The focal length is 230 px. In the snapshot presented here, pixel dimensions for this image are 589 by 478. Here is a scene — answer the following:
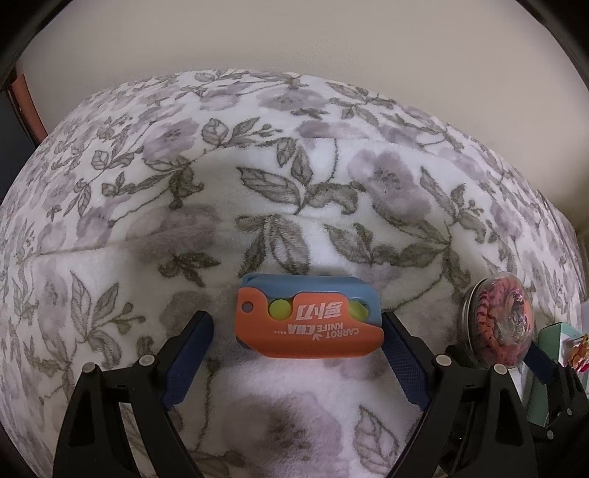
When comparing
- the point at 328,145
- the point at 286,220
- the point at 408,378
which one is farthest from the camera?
the point at 328,145

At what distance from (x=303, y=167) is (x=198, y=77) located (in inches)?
10.87

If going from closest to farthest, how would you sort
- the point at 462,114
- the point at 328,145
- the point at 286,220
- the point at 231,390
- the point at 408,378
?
the point at 408,378
the point at 231,390
the point at 286,220
the point at 328,145
the point at 462,114

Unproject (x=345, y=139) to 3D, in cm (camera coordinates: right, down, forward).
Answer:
(4.5, -9.8, 17.6)

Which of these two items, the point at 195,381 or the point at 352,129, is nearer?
the point at 195,381

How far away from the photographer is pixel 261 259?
0.428 feet

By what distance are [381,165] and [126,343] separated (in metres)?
0.228

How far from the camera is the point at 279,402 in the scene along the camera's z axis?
0.099 metres

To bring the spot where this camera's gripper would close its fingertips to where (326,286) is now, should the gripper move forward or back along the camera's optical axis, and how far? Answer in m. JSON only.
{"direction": "back", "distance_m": 0.024}

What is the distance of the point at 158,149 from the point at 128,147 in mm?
53

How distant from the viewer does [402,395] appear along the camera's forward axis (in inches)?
3.96

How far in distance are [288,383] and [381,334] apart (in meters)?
0.053

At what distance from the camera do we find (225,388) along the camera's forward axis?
100 millimetres

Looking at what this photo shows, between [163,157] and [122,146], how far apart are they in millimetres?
82

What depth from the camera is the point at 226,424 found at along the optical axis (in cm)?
9.1

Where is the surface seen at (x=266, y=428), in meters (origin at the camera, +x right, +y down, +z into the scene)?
(-0.014, 0.092, 0.092)

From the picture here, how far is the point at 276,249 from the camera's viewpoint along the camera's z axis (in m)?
0.132

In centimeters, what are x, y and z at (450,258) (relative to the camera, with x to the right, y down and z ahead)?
(11.6, 0.4, 13.9)

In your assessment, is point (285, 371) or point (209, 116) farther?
point (209, 116)

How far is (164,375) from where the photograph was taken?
62 millimetres

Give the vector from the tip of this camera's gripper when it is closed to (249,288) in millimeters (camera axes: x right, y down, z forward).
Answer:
(-21, -18, -27)

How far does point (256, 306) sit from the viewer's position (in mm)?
100

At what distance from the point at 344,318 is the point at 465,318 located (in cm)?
8.8

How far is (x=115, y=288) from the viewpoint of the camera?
115 mm

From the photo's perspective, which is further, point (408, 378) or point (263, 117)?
point (263, 117)

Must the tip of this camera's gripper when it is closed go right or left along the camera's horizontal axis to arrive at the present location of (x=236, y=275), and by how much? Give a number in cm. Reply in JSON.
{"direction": "left", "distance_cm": 3.2}

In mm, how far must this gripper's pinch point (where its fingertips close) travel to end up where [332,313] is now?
36
